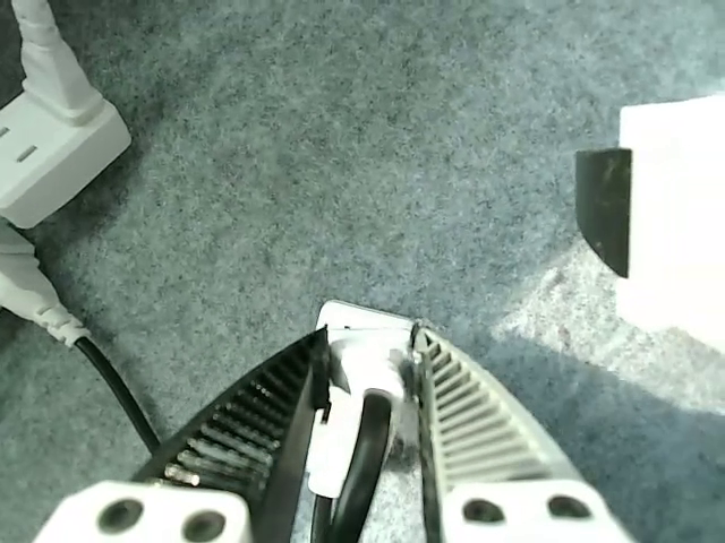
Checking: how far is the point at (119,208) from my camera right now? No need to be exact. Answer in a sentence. That's 19cm.
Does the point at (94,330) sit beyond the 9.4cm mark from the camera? yes
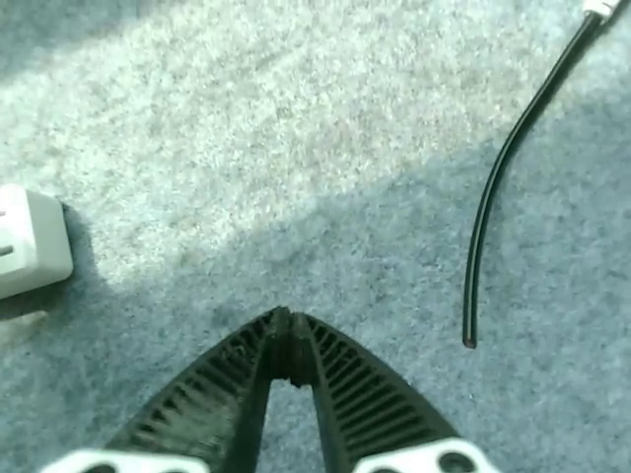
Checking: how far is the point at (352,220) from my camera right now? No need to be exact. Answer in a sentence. That's 15cm.
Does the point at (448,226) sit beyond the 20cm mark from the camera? no
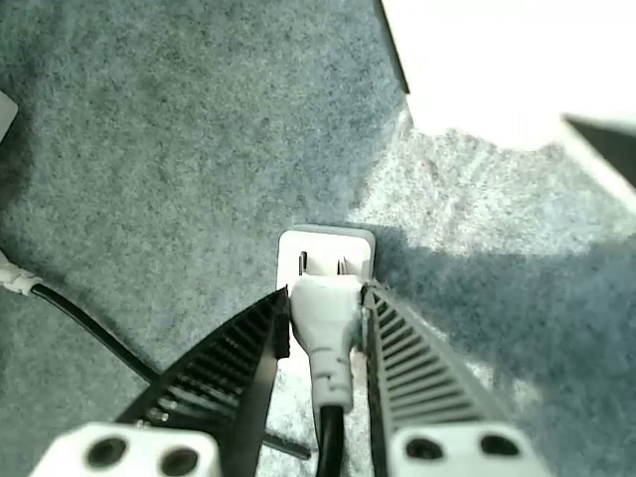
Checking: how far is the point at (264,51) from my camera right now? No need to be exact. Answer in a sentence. That's 14cm.
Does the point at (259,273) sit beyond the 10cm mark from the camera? yes
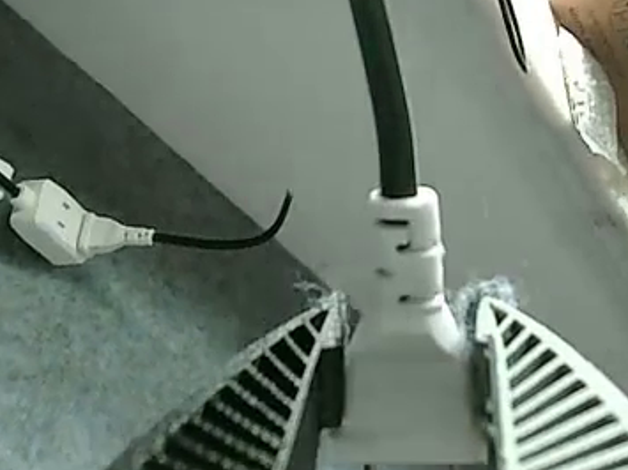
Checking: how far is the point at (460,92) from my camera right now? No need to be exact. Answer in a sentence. That's 48cm.
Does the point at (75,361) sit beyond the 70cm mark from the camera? no
